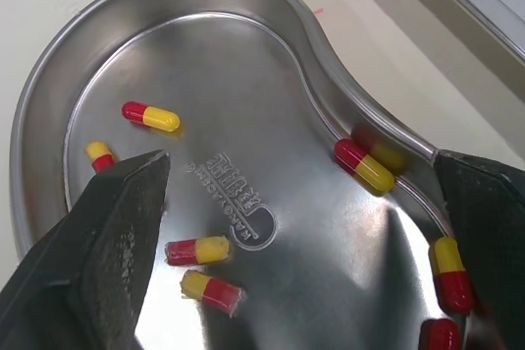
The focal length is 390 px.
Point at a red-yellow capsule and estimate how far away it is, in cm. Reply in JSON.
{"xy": [352, 157], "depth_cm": 12.5}
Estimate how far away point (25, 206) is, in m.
0.117
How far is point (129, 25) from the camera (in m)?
0.159
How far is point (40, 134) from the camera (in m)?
0.136
